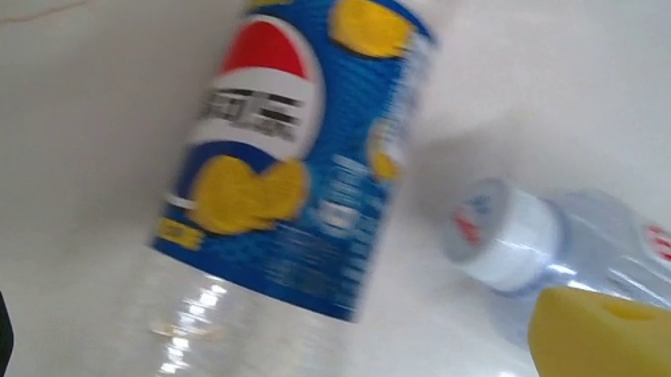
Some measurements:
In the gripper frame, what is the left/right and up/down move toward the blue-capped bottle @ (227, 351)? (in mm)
Go 12 millimetres to the left and 63 millimetres down.
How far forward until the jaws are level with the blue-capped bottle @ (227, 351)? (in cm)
Roughly 4.6 centimetres ahead of the tips.
